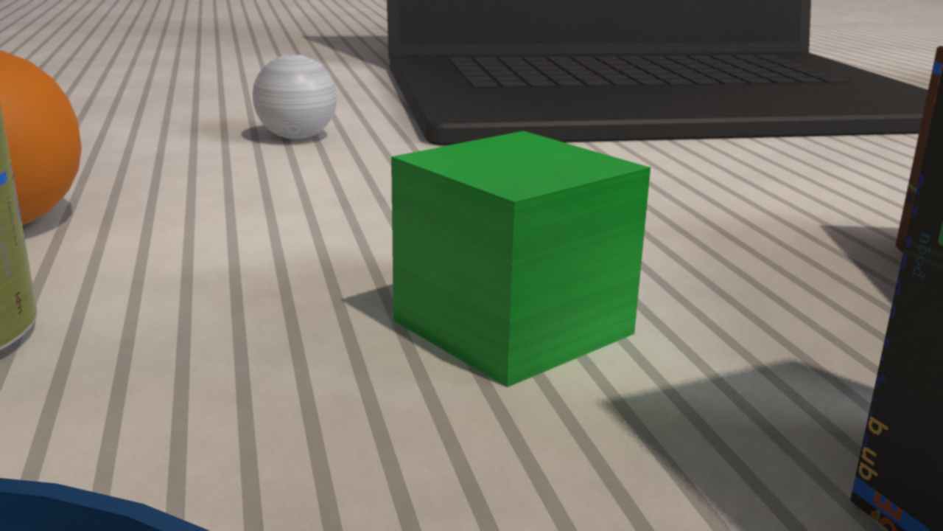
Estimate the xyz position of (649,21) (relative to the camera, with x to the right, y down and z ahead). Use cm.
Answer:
(14.2, -19.5, 72.3)

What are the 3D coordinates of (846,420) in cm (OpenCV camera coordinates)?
(9.8, 4.1, 23.7)

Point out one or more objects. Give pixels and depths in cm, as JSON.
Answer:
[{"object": "ball", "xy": [294, 96], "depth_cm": 46.9}]

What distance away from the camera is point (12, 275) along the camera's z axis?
257 mm

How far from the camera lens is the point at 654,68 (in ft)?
2.149

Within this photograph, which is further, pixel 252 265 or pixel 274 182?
pixel 274 182

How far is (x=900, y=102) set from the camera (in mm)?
565

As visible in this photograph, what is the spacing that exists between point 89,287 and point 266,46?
20.96 inches

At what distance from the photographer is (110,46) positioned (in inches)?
30.71

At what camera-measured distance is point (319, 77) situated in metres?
0.477

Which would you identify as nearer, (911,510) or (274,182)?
(911,510)

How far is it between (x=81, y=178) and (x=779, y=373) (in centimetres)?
32.2

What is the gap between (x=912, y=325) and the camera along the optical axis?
0.596 ft

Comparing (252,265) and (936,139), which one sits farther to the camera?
(252,265)

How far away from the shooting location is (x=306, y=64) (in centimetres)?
47.6

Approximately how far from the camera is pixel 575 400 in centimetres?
24.4

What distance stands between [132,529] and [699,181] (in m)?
0.362

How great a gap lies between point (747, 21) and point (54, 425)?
0.652 m
